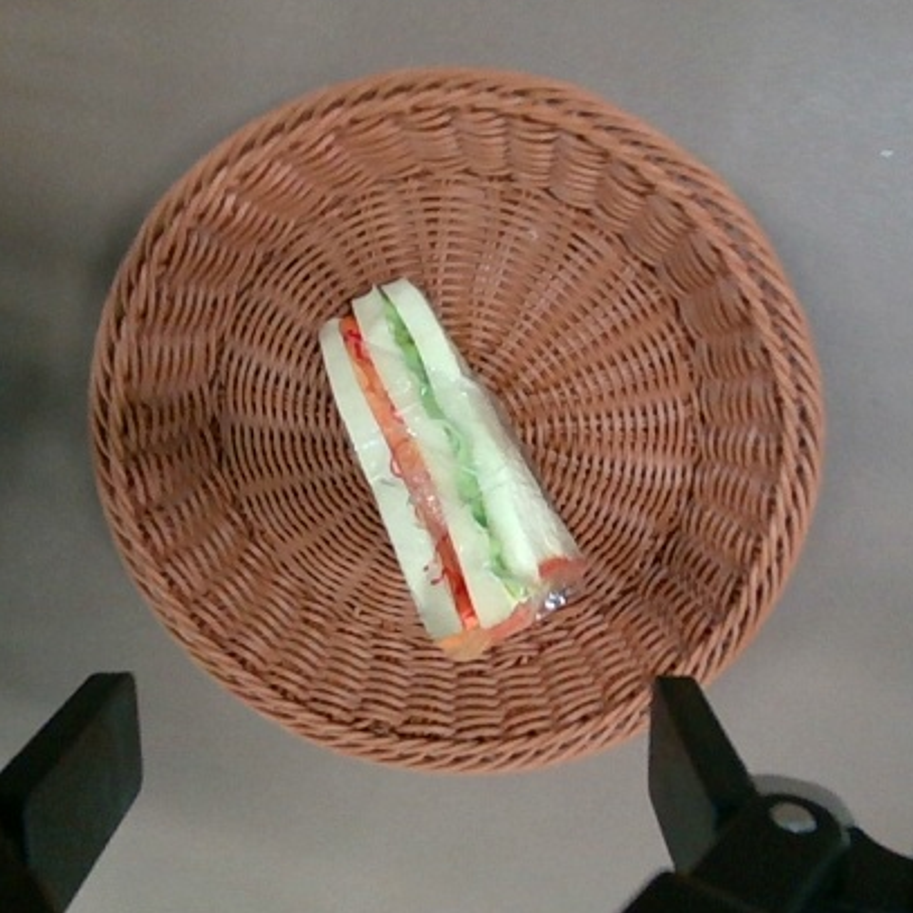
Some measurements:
### If one arm comes in from the left edge of the photo and another from the right, which arm is farther from the basket @ [618, 297], left or right?
left

### At the same distance, could all of the basket @ [618, 297] be captured in a frame sized to just contain the sandwich @ [487, 555]?
no

